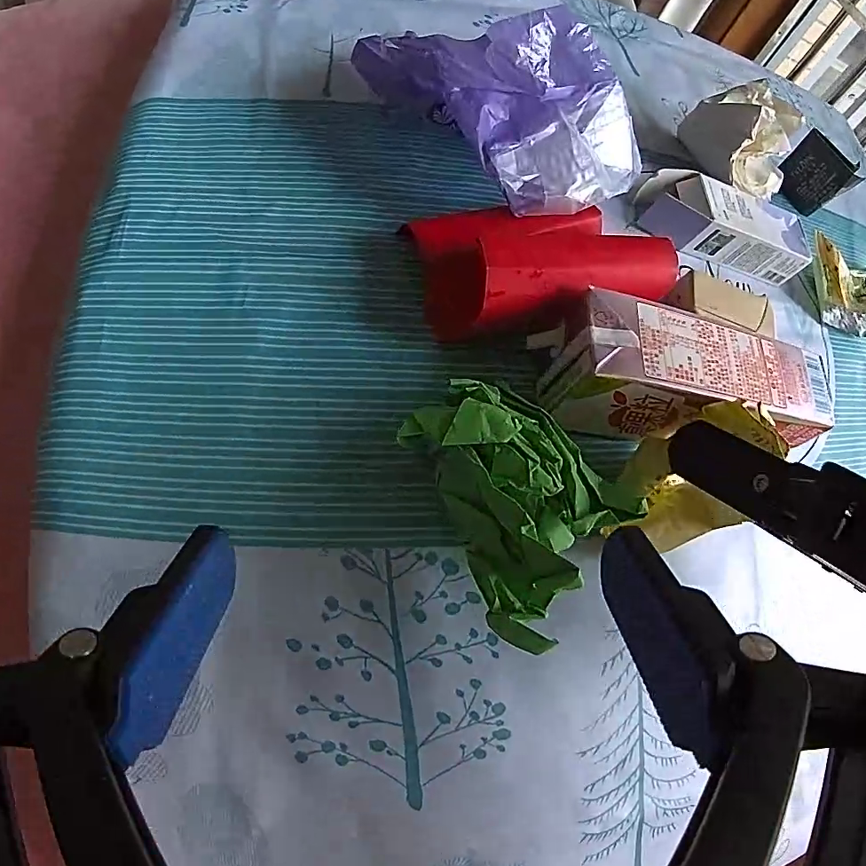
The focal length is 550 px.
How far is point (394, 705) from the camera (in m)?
0.178
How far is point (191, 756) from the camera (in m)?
0.157
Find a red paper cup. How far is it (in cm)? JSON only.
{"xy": [445, 236], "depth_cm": 21.5}
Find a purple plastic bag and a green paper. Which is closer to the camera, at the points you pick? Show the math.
Purple plastic bag: at (529, 91), depth ≈ 20.6 cm
Green paper: at (519, 492), depth ≈ 17.7 cm
Depths: 17.7 < 20.6
Answer: green paper
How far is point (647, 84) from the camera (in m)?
0.334
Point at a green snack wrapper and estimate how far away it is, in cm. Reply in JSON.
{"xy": [859, 304], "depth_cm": 27.9}
